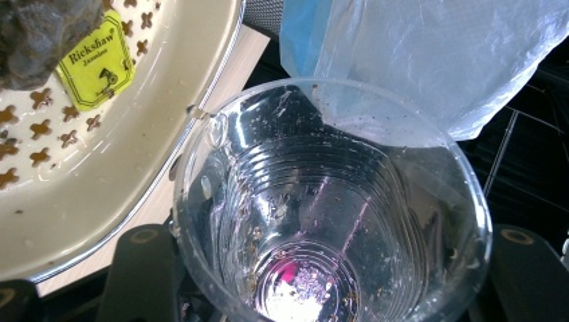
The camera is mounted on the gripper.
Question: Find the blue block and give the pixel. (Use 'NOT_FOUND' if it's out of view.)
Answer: NOT_FOUND

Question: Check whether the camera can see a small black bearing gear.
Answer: nope

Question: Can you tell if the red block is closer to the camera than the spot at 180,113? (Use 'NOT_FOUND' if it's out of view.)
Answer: NOT_FOUND

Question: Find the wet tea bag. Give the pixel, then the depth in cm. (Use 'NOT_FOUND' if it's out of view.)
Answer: 36,34, 7.0 cm

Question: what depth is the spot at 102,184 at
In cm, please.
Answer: 11.7 cm

